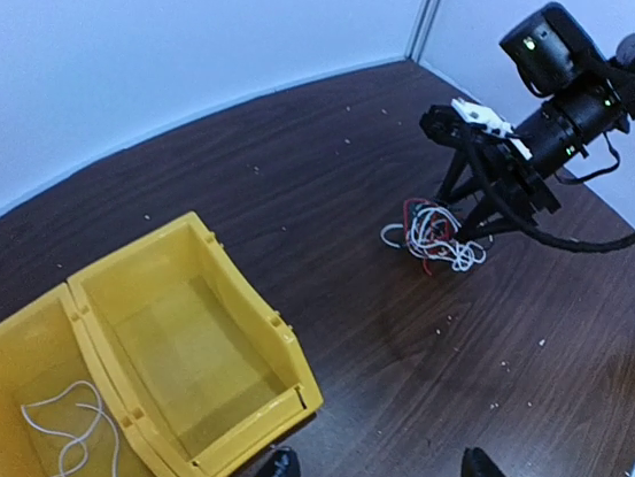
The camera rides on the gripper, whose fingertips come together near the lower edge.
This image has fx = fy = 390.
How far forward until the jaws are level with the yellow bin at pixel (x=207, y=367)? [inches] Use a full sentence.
In the pointing direction, the distance still to close between the jaws and the yellow bin at pixel (x=207, y=367) is 6.7in.
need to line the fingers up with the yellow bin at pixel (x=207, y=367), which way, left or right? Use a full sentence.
Relative to the gripper, the yellow bin at pixel (x=207, y=367) is on the left.
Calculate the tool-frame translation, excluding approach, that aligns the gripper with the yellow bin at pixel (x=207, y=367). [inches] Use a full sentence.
The alignment correction needed for the yellow bin at pixel (x=207, y=367) in the end effector's frame is 5.7in left and 4.4in down.
